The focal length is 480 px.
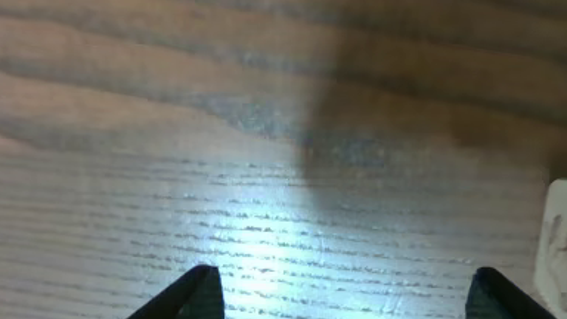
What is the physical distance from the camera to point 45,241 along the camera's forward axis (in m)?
0.156

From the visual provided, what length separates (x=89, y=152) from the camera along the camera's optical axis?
147mm

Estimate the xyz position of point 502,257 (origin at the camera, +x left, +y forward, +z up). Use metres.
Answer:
(-0.060, 0.127, -0.027)

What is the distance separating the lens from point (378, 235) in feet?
0.436

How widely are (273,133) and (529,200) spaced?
7.1 centimetres

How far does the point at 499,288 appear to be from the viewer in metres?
0.080

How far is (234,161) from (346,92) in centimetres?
3.7

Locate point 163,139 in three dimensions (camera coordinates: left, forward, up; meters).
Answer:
(0.033, 0.141, 0.006)

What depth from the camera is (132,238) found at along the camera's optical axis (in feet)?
0.491

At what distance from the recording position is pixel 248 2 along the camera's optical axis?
0.127m

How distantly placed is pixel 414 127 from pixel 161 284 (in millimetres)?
87

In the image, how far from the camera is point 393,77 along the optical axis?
12.3 centimetres

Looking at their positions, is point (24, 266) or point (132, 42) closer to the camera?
point (132, 42)

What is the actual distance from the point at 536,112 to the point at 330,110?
0.054 metres

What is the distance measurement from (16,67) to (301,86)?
8.3 centimetres

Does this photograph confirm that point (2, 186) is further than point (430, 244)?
Yes

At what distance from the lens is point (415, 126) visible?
0.124 meters

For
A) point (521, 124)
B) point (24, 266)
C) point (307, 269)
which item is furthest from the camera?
point (24, 266)

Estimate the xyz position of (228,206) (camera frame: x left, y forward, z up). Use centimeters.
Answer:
(1.5, 14.1, -1.3)

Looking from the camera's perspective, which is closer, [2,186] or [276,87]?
[276,87]

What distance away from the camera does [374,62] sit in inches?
4.84

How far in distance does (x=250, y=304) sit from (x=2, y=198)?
0.082 meters

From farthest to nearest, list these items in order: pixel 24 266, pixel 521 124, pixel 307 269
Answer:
pixel 24 266, pixel 307 269, pixel 521 124
